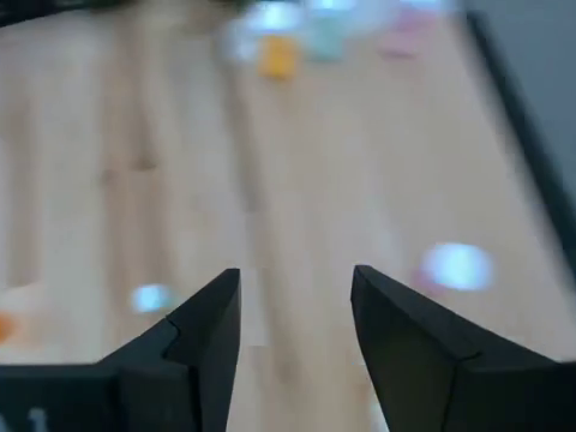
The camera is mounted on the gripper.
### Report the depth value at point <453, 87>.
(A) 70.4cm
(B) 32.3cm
B

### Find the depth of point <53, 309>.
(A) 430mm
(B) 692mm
A

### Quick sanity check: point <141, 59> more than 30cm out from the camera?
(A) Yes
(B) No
A

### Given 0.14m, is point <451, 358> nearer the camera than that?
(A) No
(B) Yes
B

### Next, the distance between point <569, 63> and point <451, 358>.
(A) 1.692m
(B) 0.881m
A

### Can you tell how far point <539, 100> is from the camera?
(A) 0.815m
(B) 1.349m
B

